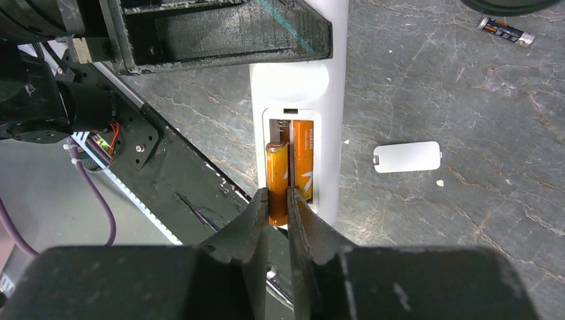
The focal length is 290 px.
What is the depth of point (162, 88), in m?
0.370
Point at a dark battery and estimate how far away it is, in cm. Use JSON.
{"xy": [495, 27], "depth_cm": 23.9}
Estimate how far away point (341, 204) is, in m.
0.313
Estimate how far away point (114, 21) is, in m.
0.112
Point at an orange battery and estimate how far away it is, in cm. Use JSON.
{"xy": [277, 148], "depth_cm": 13.4}
